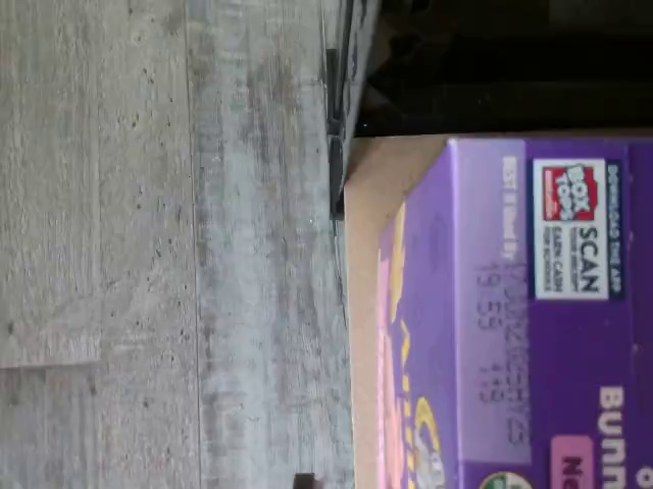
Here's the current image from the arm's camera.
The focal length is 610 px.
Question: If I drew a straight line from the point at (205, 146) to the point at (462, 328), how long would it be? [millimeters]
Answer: The distance from the point at (205, 146) to the point at (462, 328) is 308mm.

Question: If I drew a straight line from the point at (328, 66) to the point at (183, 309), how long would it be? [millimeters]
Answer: The distance from the point at (328, 66) to the point at (183, 309) is 176mm.

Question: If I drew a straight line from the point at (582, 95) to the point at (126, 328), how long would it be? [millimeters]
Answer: The distance from the point at (582, 95) to the point at (126, 328) is 281mm.

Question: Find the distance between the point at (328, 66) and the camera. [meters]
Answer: Seen from the camera, the point at (328, 66) lies at a depth of 0.388m.

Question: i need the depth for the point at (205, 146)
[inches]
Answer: From where the picture was taken, the point at (205, 146) is about 15.2in away.

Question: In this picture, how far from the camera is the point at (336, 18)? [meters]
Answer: Seen from the camera, the point at (336, 18) lies at a depth of 0.399m.

